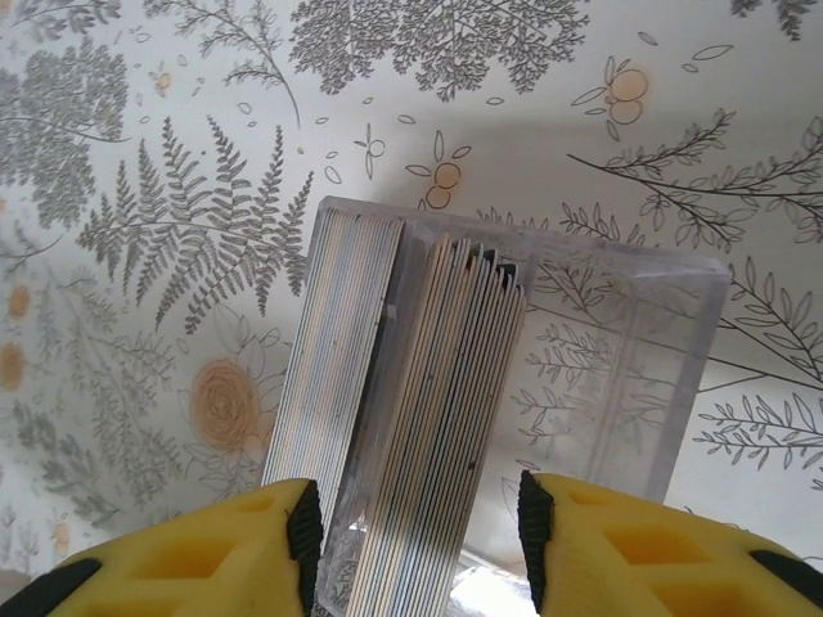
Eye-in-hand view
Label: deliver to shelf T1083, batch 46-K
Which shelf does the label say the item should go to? Shelf T1083
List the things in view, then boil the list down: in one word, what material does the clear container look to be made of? Plastic
Is the separation between the point seen at column 437, row 386 and the tool tip below 0.012 metres? (yes/no) no
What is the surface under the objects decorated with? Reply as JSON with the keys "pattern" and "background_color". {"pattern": "botanical drawings", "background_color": "white"}
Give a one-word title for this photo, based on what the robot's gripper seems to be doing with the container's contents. Sorting
